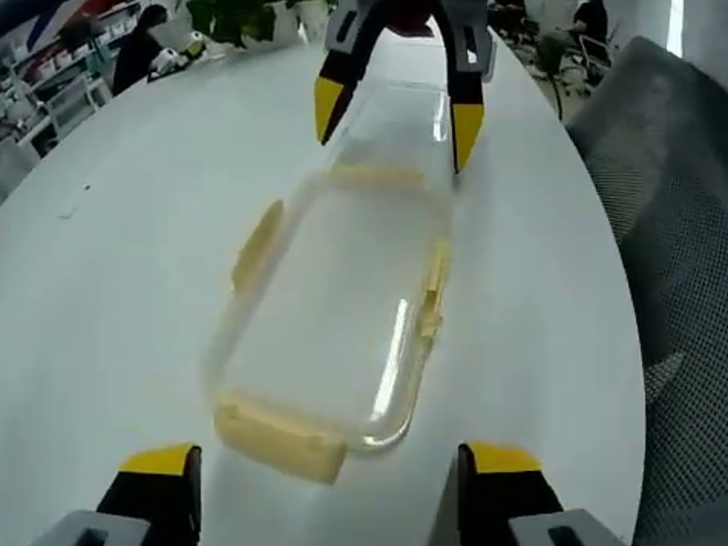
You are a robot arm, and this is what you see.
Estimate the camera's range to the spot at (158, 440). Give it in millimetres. 128 millimetres
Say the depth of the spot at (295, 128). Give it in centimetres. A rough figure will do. 31 centimetres
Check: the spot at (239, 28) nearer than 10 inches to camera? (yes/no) no
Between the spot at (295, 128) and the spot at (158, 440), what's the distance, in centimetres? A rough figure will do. 31 centimetres
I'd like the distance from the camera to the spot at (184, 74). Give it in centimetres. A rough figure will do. 64 centimetres
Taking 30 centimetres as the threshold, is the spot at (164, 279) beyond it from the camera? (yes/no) no
